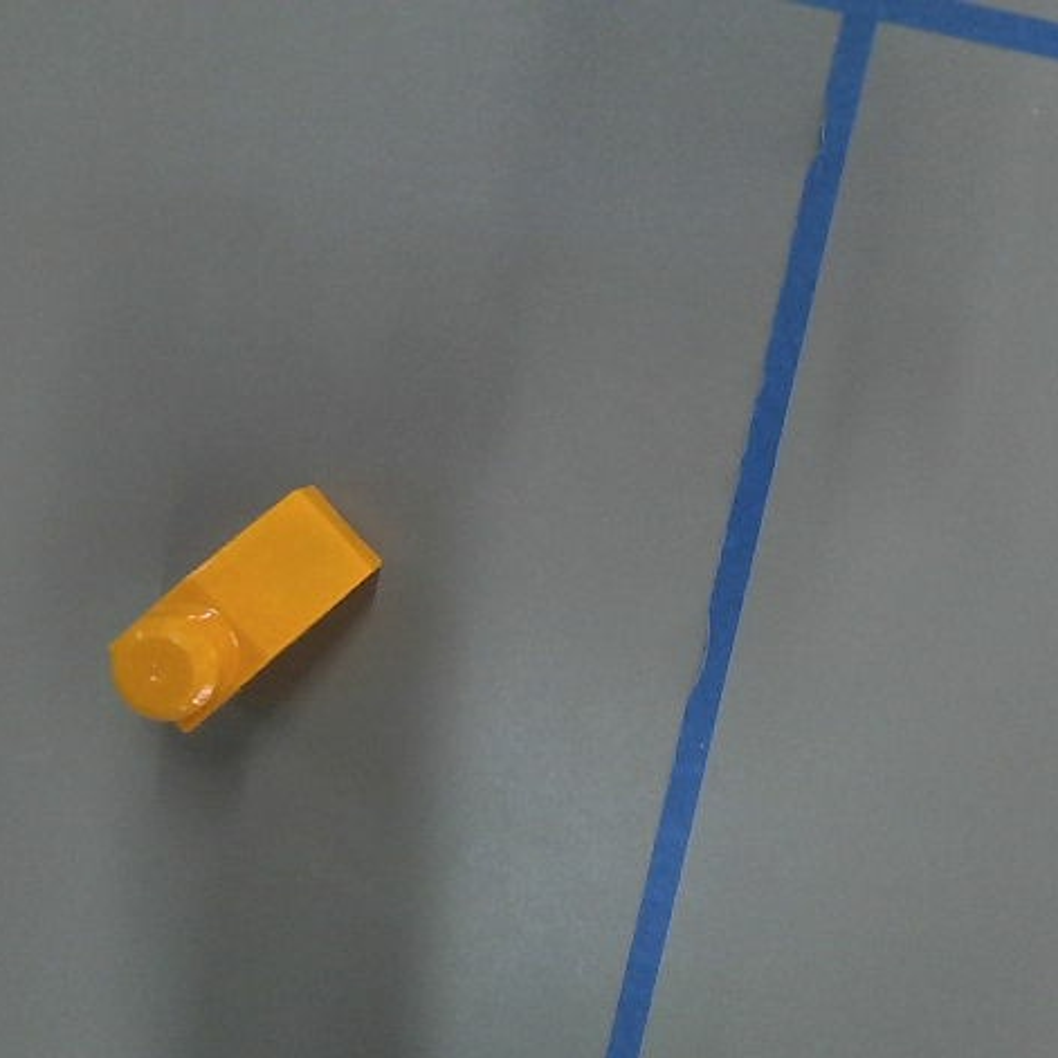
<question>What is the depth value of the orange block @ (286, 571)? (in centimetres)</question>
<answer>28.1</answer>
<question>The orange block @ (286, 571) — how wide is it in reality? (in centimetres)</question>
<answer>3.1</answer>
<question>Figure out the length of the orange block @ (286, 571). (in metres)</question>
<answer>0.073</answer>
